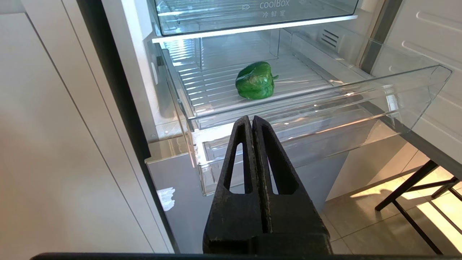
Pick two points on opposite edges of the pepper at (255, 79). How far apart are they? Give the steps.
Physical size ≈ 8.5 cm
Opposite edges: (250, 98), (262, 61)
Apparent size = sqrt((262 - 250)^2 + (98 - 61)^2) = 39 px
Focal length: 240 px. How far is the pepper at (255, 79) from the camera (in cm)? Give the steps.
Distance = focal length * physical size / apparent size = 240 * 8.5 / 39 = 52.3 cm
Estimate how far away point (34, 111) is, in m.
0.44
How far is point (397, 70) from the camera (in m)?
0.50
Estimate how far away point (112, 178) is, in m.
0.60
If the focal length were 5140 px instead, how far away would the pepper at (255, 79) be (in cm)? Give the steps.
Distance = focal length * physical size / apparent size = 5140 * 8.5 / 39 = 1120.3 cm
